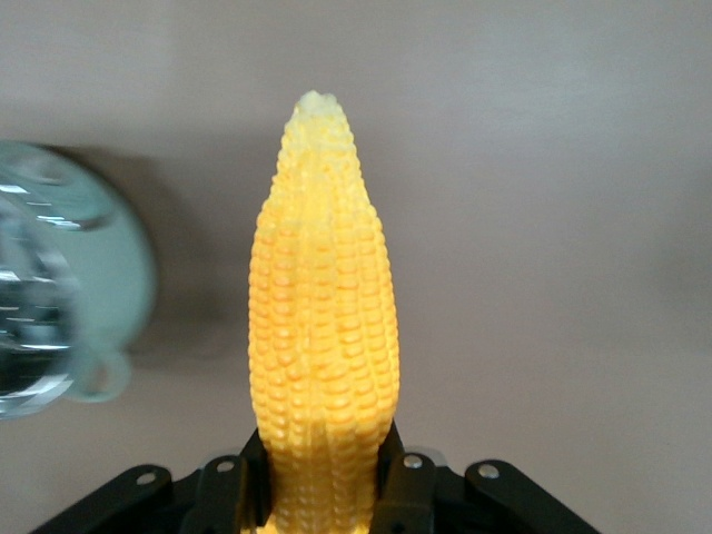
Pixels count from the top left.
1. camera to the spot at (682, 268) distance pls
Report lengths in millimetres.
About 437 mm.
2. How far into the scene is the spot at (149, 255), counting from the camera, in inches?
Maybe 18.8 in.
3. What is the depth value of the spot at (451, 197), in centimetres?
Close to 43.2 cm.
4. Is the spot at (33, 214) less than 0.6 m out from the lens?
yes
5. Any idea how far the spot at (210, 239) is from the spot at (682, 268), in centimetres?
Approximately 49.5 cm.
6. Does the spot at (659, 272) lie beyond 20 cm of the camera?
yes
